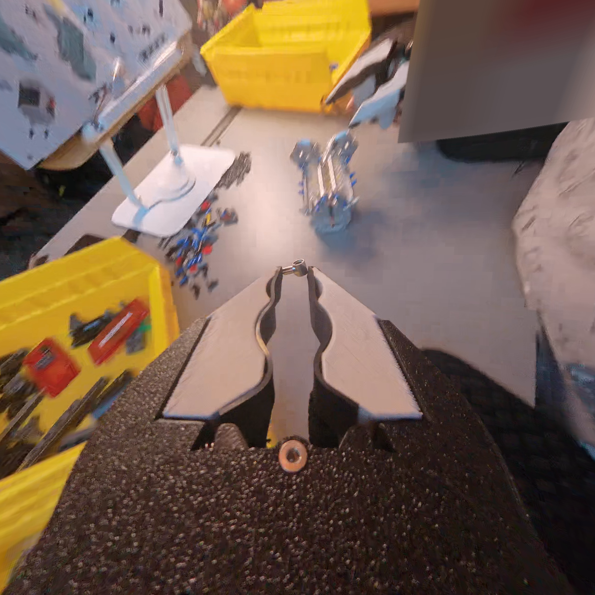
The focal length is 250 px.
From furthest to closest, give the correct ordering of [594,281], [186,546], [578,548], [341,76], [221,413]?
[341,76] > [594,281] > [578,548] > [221,413] > [186,546]

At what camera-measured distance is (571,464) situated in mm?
200

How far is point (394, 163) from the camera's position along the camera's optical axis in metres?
0.421

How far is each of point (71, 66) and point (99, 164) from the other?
2.029 meters

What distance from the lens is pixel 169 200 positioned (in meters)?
0.464

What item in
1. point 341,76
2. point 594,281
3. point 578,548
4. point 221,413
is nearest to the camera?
point 221,413

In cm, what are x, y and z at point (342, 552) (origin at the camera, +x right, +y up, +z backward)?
(0.7, -4.1, -4.0)

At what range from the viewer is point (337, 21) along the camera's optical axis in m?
0.537

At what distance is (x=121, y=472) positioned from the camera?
53mm

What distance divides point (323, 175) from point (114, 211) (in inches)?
16.26

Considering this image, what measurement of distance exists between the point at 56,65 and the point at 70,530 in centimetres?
40.3

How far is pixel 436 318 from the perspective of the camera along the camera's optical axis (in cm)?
29.1

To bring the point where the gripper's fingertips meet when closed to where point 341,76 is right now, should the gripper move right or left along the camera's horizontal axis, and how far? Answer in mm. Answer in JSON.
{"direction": "right", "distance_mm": 84}

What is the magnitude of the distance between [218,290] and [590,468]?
40.8 centimetres

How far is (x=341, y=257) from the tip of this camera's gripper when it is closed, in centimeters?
21.3

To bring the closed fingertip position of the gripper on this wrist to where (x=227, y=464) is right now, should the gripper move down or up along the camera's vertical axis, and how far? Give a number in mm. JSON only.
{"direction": "down", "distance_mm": 48}

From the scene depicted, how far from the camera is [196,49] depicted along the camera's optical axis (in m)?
0.589

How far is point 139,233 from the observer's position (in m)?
0.442

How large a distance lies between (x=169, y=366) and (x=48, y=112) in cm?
34.0

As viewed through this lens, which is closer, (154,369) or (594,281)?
(154,369)

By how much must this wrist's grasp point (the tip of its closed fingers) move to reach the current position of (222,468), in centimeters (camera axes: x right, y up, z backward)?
(-1.5, -4.9, 10.3)

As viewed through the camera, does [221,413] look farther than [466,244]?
No

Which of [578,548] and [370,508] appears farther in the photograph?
[578,548]

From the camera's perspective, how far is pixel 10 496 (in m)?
0.176

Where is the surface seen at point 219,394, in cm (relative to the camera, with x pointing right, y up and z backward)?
(-2.1, -2.7, -6.9)

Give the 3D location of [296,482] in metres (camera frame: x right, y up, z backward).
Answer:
(0.000, -0.037, -0.050)
